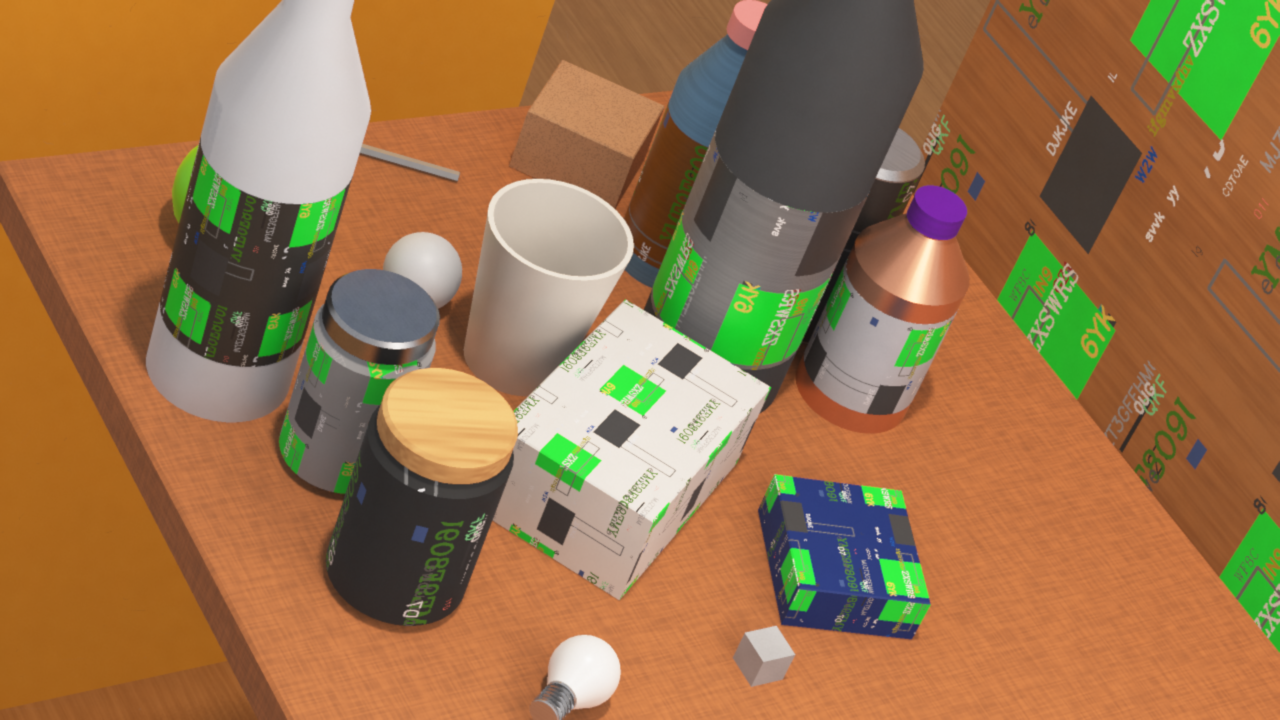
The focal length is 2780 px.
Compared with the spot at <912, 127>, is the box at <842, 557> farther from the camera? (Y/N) N.
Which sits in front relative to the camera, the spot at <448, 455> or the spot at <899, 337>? Should be the spot at <448, 455>.
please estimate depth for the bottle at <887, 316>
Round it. That's 1.5 m.
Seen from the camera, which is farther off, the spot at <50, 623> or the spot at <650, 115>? The farther one is the spot at <50, 623>.
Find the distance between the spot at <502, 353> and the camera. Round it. Somewhere near 1.5 m.
